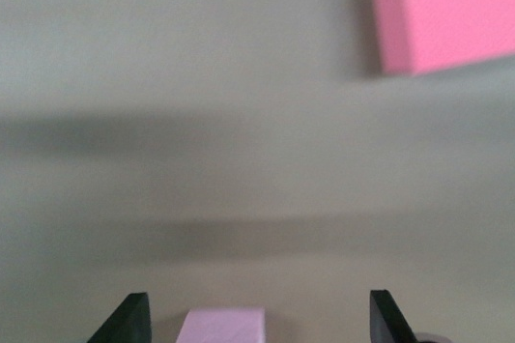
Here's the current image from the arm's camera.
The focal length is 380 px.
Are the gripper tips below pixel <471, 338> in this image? no
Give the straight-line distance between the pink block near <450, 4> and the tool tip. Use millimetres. 169
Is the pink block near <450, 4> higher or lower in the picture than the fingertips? higher
